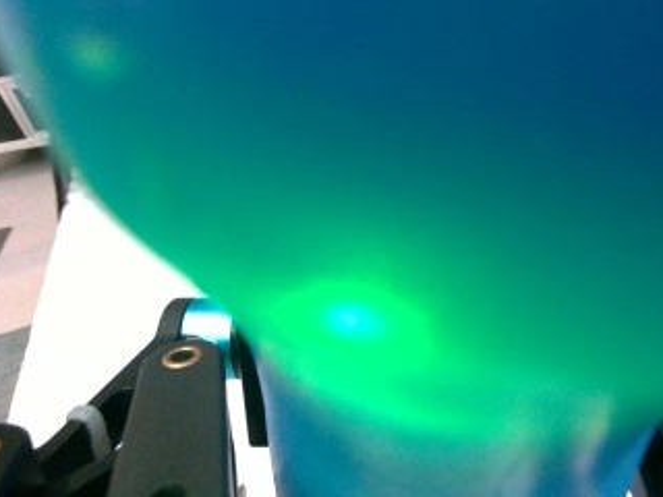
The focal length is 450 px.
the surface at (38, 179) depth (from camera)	167cm
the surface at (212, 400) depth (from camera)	7cm
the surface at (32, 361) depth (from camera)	20cm
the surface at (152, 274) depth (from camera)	24cm
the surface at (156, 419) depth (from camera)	6cm
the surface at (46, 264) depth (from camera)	129cm
